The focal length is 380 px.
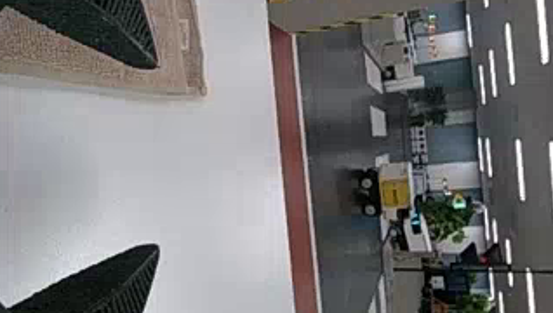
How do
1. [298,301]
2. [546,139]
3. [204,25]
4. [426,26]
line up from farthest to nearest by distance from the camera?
[426,26]
[546,139]
[298,301]
[204,25]

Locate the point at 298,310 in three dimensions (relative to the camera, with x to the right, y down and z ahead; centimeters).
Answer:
(16.1, 111.3, 272.3)

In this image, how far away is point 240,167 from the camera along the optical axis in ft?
1.442

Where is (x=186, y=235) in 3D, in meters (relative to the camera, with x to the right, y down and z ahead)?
(-0.080, 0.071, 0.347)

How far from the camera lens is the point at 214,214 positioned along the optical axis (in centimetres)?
38.6

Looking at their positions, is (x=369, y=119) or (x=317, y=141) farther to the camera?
(x=369, y=119)

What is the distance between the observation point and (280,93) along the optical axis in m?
2.789

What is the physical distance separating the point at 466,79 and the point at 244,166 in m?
10.486

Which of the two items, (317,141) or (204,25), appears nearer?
(204,25)

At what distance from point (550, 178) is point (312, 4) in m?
5.336

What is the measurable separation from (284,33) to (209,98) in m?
2.702

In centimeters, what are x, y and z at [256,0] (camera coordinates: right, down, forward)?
(-2.6, -20.9, 50.7)

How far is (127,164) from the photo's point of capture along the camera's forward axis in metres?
0.291

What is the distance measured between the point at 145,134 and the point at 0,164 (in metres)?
0.108

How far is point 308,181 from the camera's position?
3.182m

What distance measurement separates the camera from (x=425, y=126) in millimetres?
9941

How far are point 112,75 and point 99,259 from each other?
128 mm

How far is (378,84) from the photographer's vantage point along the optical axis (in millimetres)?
7829

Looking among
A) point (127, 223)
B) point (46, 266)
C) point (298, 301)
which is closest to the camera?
point (46, 266)

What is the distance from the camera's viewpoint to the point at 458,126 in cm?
961.7

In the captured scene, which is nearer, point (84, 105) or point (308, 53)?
point (84, 105)

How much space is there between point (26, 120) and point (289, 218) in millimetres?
2544

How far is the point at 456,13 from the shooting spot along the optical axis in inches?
363.69
